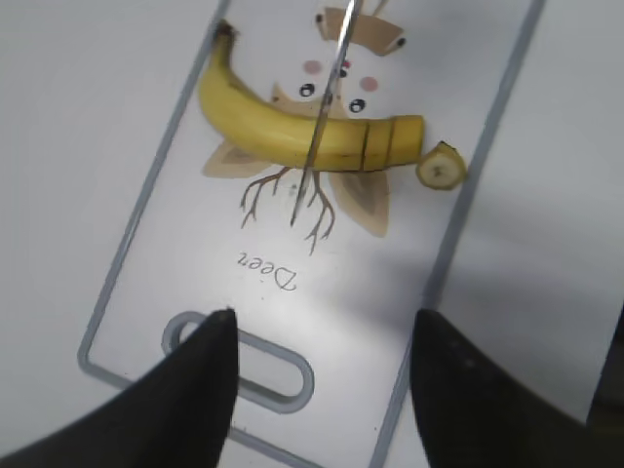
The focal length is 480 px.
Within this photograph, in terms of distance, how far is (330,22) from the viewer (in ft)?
1.12

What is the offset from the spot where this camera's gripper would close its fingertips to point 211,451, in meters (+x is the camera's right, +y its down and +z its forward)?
(-0.023, 0.016, -0.022)

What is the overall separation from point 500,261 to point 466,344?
0.23 metres

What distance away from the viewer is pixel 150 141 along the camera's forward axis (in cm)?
35.4

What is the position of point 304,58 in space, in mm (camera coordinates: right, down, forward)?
(-5, -114, 342)

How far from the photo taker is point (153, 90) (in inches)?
14.12

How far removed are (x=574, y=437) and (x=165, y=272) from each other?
30.4 cm

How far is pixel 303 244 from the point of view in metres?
0.33

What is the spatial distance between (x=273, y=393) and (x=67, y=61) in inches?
11.46

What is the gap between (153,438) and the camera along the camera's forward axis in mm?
68

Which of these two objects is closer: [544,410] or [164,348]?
[544,410]

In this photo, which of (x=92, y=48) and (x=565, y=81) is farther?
(x=92, y=48)

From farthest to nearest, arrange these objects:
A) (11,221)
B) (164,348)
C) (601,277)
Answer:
(11,221) > (164,348) > (601,277)

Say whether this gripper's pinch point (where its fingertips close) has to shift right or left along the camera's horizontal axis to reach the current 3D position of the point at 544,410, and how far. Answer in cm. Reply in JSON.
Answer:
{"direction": "right", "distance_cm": 3.4}

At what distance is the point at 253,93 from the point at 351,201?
10.6cm

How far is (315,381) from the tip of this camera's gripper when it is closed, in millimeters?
206

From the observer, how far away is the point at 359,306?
314 millimetres

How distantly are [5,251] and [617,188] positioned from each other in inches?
16.78

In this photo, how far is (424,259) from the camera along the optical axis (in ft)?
1.02

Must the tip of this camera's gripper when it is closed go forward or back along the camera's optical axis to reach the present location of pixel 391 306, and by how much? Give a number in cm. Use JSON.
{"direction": "forward", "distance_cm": 19.1}

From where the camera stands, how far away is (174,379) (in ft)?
0.28

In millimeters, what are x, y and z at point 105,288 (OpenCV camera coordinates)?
(-146, 50, 342)

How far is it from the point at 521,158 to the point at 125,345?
29.6 centimetres

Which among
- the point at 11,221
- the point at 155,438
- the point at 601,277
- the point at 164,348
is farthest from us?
the point at 11,221

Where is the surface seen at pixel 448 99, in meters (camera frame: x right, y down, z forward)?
(0.091, -0.079, 0.323)

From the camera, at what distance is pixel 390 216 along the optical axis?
318 millimetres

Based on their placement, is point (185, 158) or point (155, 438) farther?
point (185, 158)
